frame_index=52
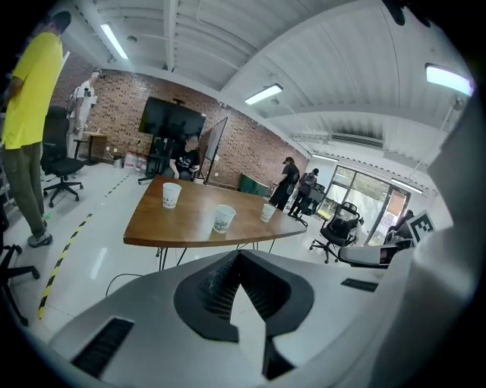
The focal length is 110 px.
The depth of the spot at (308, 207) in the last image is 9.0 ft.
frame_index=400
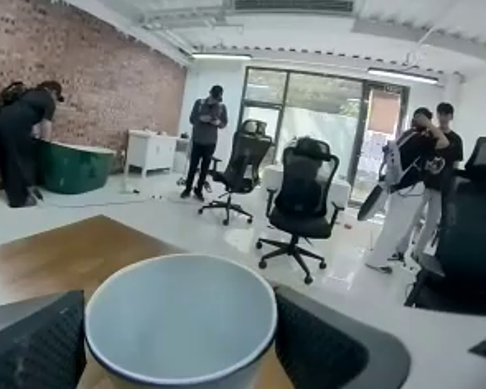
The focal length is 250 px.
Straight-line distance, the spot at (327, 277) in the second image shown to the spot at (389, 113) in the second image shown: 14.1 ft.
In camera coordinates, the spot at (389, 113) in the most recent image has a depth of 16.3 ft.
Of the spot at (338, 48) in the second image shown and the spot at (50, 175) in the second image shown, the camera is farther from the spot at (338, 48) in the second image shown.
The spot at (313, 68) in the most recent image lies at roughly 17.1 ft from the camera.
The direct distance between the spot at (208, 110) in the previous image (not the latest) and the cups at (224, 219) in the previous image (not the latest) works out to 11.2 ft.
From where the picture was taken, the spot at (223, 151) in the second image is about 18.7 ft away.
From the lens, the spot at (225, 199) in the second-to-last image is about 2.6 ft away.
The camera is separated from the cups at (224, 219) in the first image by 1.3 ft.
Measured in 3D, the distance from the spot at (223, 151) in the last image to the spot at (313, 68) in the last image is 9.1 ft.
